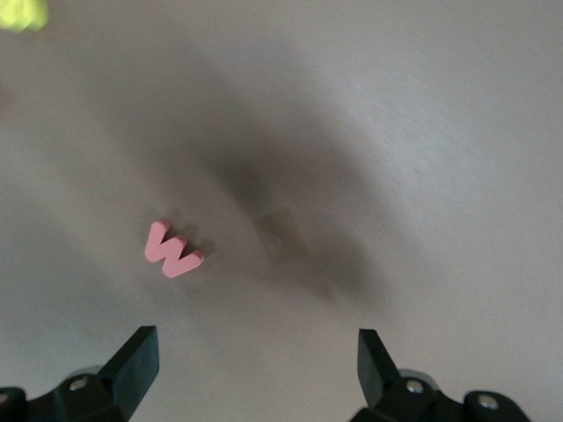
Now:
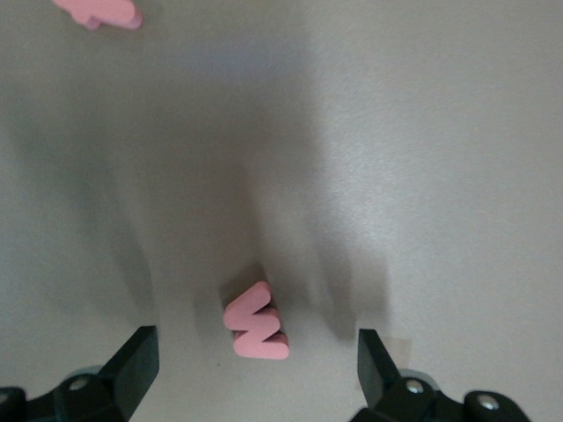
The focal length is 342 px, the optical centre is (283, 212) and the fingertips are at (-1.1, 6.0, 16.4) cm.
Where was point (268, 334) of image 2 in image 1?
[179, 253]
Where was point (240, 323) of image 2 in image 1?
[156, 253]
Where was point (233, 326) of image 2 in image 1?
[154, 258]
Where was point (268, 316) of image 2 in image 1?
[172, 240]
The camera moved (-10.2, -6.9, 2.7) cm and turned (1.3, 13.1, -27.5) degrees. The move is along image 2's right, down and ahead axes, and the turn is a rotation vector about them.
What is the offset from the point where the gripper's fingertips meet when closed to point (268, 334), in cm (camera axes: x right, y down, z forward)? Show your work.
Same point in image 1: (179, 253)
Lens distortion: small
Corrected for the turn = (179, 253) rotated by (-1.3, -13.1, 27.5) degrees = (78, 187)
Parallax in x = 78 - 268 = -190 px
Pixels from centre = 78 - 283 = -205 px
Depth = (focal length × move right - pixels from centre × move ahead) / parallax = (342 × (-10.2) - (-205) × 2.7) / (-190) = (-3488.4 - (-553.5)) / (-190) = -2934.9 / (-190) = 15.4 cm
Right of the camera = (x - centre x) × depth / focal length = (268 - 283) × 15.4 / 342 = -0.7 cm
Down from the camera = (y - centre y) × depth / focal length = (334 - 212) × 15.4 / 342 = 5.5 cm
Offset = (right, down, depth) - fingertips = (-0.7, 5.5, 15.4) - (-1.1, 6.0, 16.4) = (0.4, -0.5, -1.0) cm
Between the fingers? yes
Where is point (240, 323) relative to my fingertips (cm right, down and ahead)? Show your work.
Same point in image 1: (156, 253)
Lens distortion: small
Corrected for the turn = (156, 253) rotated by (-1.3, -13.1, 27.5) degrees = (52, 175)
Parallax in x = 52 - 240 = -188 px
Pixels from centre = 52 - 283 = -231 px
Depth = (focal length × move right - pixels from centre × move ahead) / parallax = (342 × (-10.2) - (-231) × 2.7) / (-188) = (-3488.4 - (-623.7)) / (-188) = -2864.7 / (-188) = 15.2 cm
Right of the camera = (x - centre x) × depth / focal length = (240 - 283) × 15.2 / 342 = -1.9 cm
Down from the camera = (y - centre y) × depth / focal length = (323 - 212) × 15.2 / 342 = 4.9 cm
Offset = (right, down, depth) - fingertips = (-1.9, 4.9, 15.2) - (-1.1, 6.0, 16.4) = (-0.8, -1.1, -1.2) cm
Between the fingers? maybe
